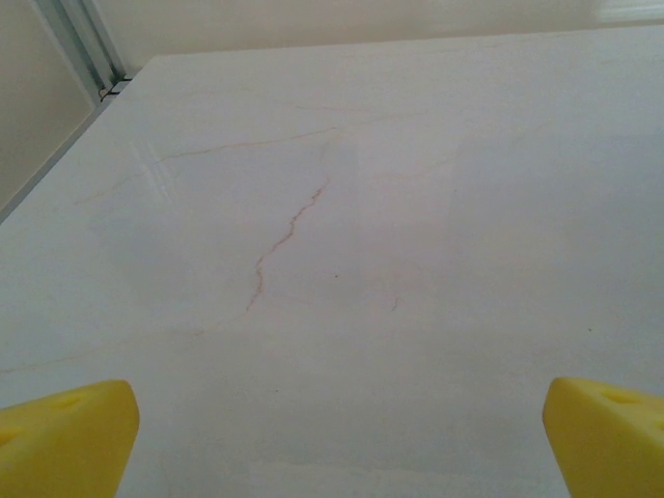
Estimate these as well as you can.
**Question:** in the picture how much farther away the point at (9, 217) is than the point at (554, 421)
**Answer:** 0.177 m more distance.

**Question:** Need the camera-distance difference: the point at (359, 161) minus the point at (86, 335).
**Answer:** Something like 0.074 m.

**Question:** Can you tell how far the point at (114, 476) is from the camera?
**Answer:** 0.087 m, roughly.

**Question:** is the camera less than 0.07 m away from the point at (391, 397)
True or false?
**Answer:** False

**Question:** Along the viewing direction, how far away is the point at (67, 295)?
**Answer:** Roughly 0.215 m from the viewpoint.

**Question:** Estimate the real-world distance between the point at (114, 476) and the point at (9, 217).
**Answer:** It comes to 0.255 m.

**Question:** How long would a straight line from the point at (391, 397) to the point at (67, 295) be?
**Answer:** 0.176 m

